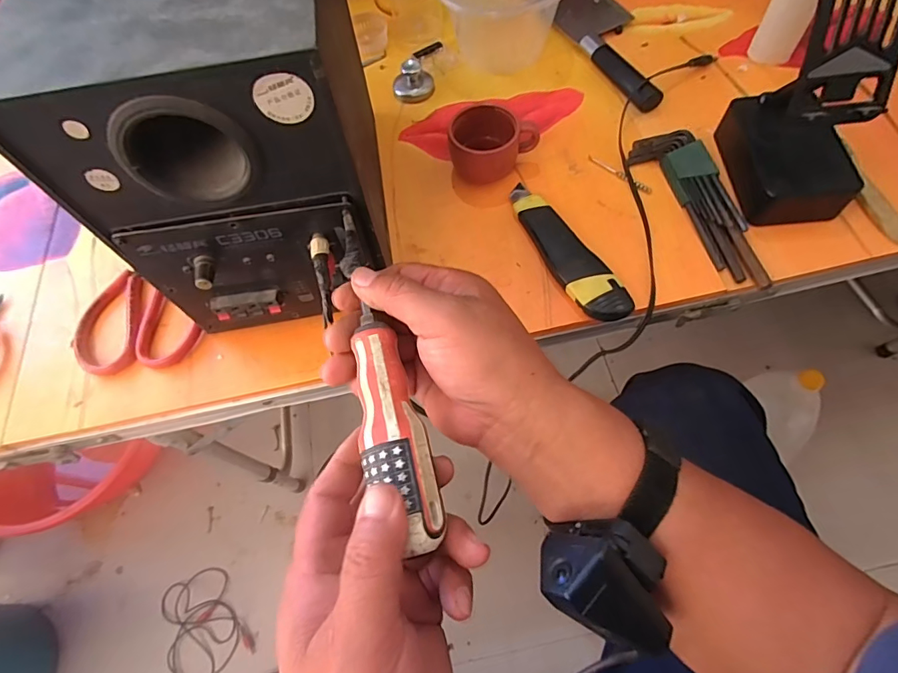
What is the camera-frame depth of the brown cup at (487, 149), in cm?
44.2
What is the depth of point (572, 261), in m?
0.395
